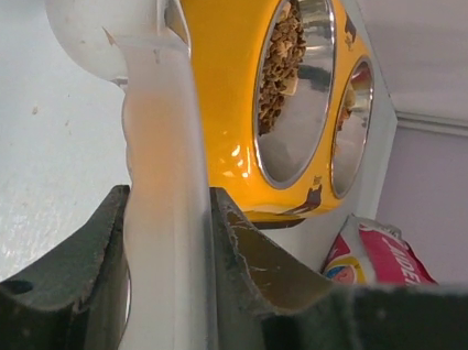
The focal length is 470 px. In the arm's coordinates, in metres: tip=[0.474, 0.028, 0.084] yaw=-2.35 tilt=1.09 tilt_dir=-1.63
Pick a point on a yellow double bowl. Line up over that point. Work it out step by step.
Yellow double bowl: at (285, 171)
Where the gripper would land: (19, 155)
Error right in the image ≈ 0.197 m
Error up in the image ≈ -0.056 m
Image right, in the arm's axes = (cos(yaw), sin(yaw)) = (cos(-2.35), sin(-2.35)) = (-0.703, -0.711)
Image up, in the arm's axes = (-sin(yaw), cos(yaw)) = (0.711, -0.703)
Move = error right × image right + error up × image up = 0.197 × (-0.703, -0.711) + (-0.056) × (0.711, -0.703) = (-0.178, -0.101) m
Target = tip + move = (0.474, 0.028) + (-0.178, -0.101) = (0.296, -0.073) m
Length of the move = √((-0.178)² + (-0.101)²) = 0.205 m
Lined up before the move (within 0.02 m)? 0.205 ≥ 0.02, so no
